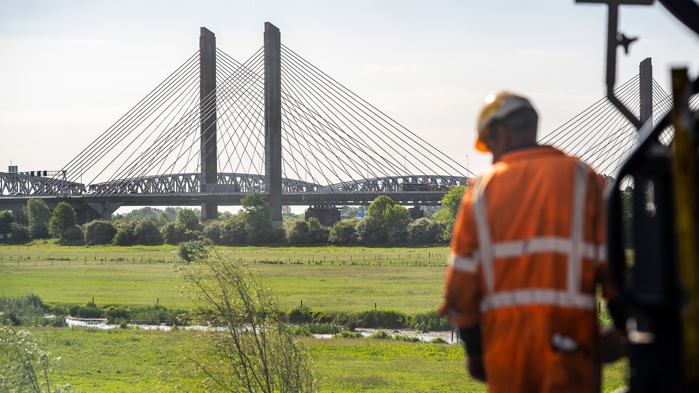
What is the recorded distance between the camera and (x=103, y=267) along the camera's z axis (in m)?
56.5

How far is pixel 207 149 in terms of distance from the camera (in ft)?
249

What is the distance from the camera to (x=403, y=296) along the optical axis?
128ft

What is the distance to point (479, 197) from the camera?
265cm

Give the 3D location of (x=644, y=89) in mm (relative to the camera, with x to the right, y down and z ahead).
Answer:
(6664, -2416, 13672)

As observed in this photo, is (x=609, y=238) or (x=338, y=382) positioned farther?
(x=338, y=382)

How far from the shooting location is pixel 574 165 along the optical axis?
2.60m

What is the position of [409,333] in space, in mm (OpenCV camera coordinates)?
(3165, 7244, 31953)

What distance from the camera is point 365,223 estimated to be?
7275cm

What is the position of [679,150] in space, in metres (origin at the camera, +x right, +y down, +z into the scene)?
(1.12, -0.16, 2.04)

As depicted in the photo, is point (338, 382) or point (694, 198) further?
point (338, 382)

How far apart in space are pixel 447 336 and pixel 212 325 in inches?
516

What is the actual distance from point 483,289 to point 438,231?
6534cm

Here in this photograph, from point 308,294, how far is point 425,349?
15122 mm

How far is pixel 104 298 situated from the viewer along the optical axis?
1681 inches

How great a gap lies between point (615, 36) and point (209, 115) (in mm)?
74093

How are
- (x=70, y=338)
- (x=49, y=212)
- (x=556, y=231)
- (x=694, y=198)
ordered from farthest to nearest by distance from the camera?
1. (x=49, y=212)
2. (x=70, y=338)
3. (x=556, y=231)
4. (x=694, y=198)

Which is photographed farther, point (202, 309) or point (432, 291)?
point (432, 291)

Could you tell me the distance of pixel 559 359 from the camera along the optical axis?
8.16 feet

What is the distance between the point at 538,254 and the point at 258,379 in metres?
21.8

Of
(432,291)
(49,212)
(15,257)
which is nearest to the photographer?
(432,291)

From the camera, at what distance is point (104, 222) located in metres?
73.2

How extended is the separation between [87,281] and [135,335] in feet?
66.9
